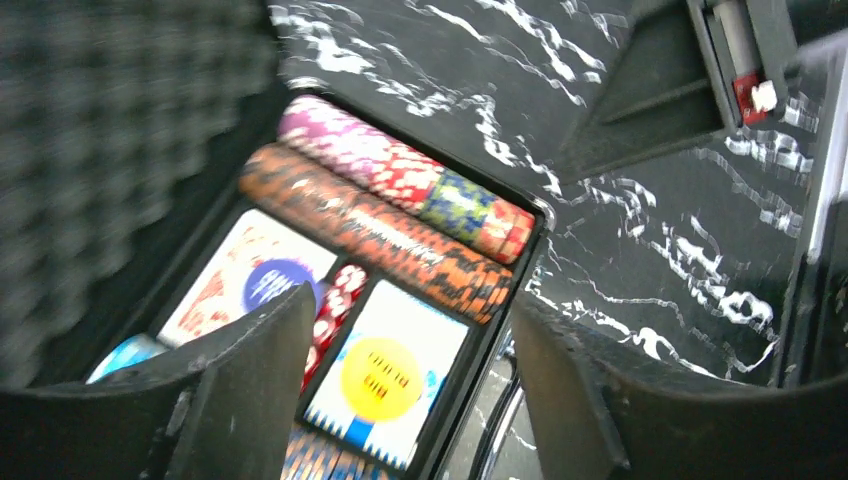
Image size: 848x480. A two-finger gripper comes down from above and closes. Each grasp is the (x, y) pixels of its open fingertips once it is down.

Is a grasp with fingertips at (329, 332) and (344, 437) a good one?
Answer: No

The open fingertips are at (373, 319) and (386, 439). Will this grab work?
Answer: Yes

